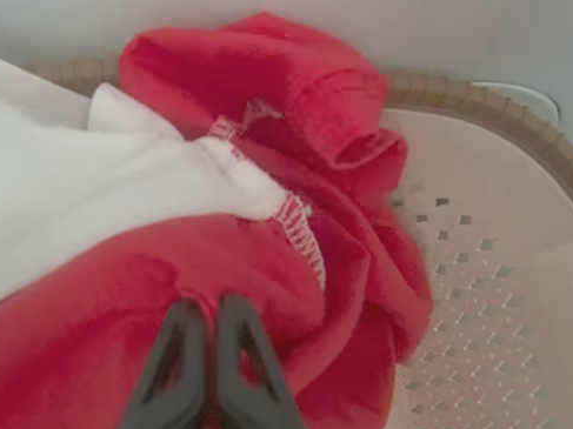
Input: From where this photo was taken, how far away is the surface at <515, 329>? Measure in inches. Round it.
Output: 8 inches.
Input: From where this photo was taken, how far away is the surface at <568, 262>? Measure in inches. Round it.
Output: 8 inches.
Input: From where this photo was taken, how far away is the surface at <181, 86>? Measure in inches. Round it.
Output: 6 inches.
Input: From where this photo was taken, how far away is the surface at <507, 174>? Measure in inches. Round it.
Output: 8 inches.
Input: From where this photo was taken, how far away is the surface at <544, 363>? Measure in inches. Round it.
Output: 8 inches.
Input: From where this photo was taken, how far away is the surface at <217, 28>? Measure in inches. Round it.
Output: 7 inches.
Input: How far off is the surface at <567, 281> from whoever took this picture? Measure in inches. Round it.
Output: 8 inches.
